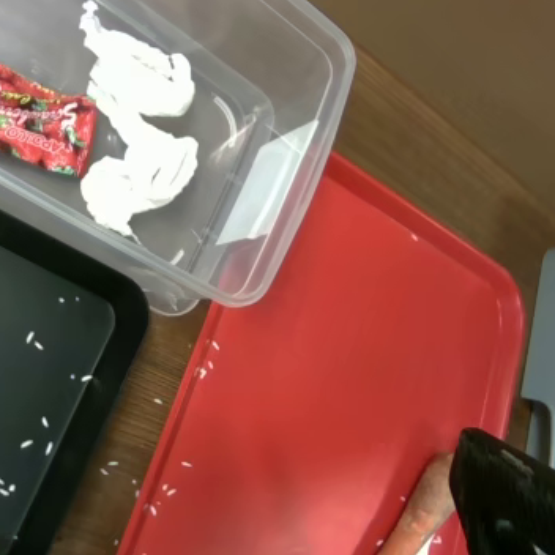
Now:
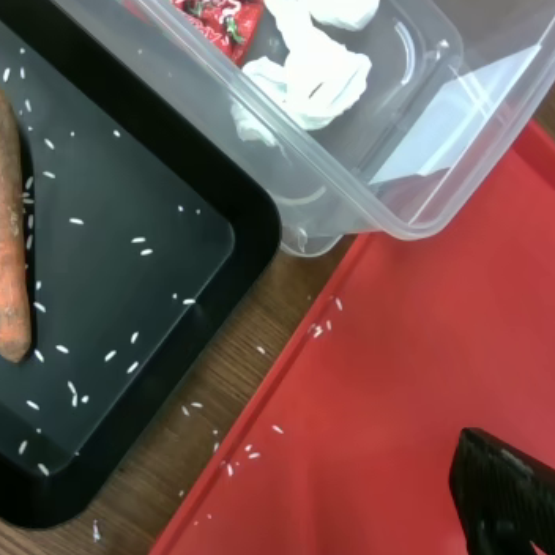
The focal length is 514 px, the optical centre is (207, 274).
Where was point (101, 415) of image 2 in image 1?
[30, 497]
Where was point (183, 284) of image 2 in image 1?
[78, 364]
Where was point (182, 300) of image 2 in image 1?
[80, 378]
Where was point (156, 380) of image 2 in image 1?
[73, 454]
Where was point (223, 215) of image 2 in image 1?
[100, 296]
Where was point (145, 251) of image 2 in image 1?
[38, 344]
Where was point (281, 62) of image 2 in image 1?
[121, 156]
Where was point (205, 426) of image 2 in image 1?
[125, 479]
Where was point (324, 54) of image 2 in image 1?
[155, 144]
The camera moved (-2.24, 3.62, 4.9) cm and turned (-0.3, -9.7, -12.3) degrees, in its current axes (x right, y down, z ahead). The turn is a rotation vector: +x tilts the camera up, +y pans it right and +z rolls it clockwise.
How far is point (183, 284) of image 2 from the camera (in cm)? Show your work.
In image 1: (78, 364)
Lens distortion: small
With the camera's turn undone = (78, 364) rotated by (0.3, 9.7, 12.3) degrees = (152, 339)
Disparity in y = 339 - 284 = 55 px
Pixels from centre = 339 - 274 = 65 px
Depth = (focal length · move down - pixels from centre · move ahead) / disparity = (514 · 3.62 - 65 · 4.9) / 55 = (1860.68 - 318.5) / 55 = 1542.18 / 55 = 28.0 cm
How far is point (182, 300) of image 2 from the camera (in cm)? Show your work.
In image 1: (80, 378)
Lens distortion: small
With the camera's turn undone = (80, 378) rotated by (0.3, 9.7, 12.3) degrees = (151, 353)
Disparity in y = 353 - 300 = 53 px
Pixels from centre = 353 - 274 = 79 px
Depth = (focal length · move down - pixels from centre · move ahead) / disparity = (514 · 3.62 - 79 · 4.9) / 53 = (1860.68 - 387.1) / 53 = 1473.58 / 53 = 27.8 cm
